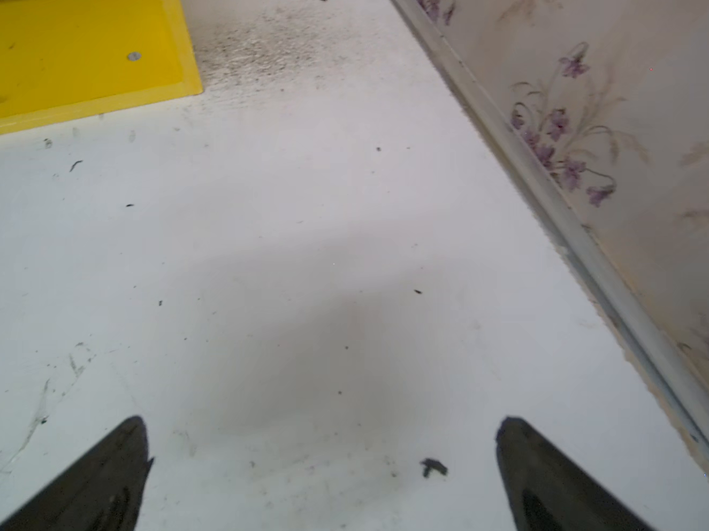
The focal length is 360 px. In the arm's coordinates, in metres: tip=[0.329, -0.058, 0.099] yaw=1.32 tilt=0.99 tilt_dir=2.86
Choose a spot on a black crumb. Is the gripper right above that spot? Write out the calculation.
Black crumb: at (432, 466)
Going straight down, the gripper lands at: (307, 442)
Error right in the picture ≈ 0.059 m
Error up in the picture ≈ -0.010 m
Picture right, in the arm's axes = (cos(yaw), sin(yaw)) = (cos(1.32), sin(1.32)) = (0.248, 0.969)
Picture up, in the arm's axes = (-sin(yaw), cos(yaw)) = (-0.969, 0.248)
Move = error right × picture right + error up × picture up = 0.059 × (0.248, 0.969) + (-0.010) × (-0.969, 0.248) = (0.024, 0.055) m
Goal = tip + move = (0.329, -0.058) + (0.024, 0.055) = (0.353, -0.003) m
Length of the move = √(0.024² + 0.055²) = 0.060 m
Lined up (within 0.02 m)? 0.060 ≥ 0.02, so no
